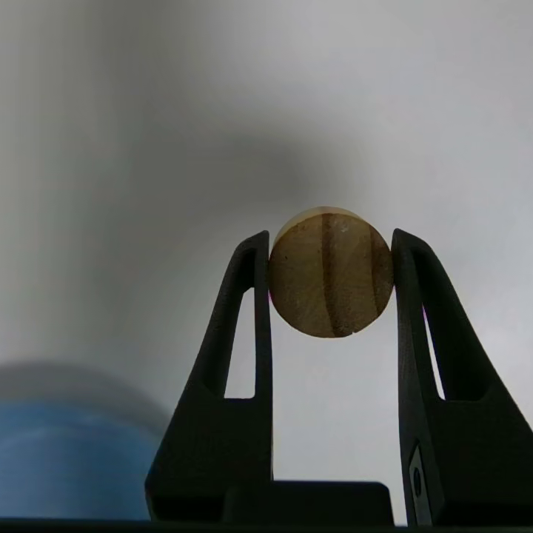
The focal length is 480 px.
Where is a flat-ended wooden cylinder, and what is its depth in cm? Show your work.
Location: (330, 272)
Edges: (330, 207), (330, 337)
Size in pixels = 337 − 207 = 130 px
Actual size ≈ 3.4 cm
Depth = focal length × actual size / size in pixels = 480 × 3.4 / 130 = 12.6 cm
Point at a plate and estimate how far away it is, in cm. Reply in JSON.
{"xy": [23, 460], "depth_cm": 25.4}
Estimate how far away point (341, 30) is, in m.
0.22
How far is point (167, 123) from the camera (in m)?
0.23
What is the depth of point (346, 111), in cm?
22.3
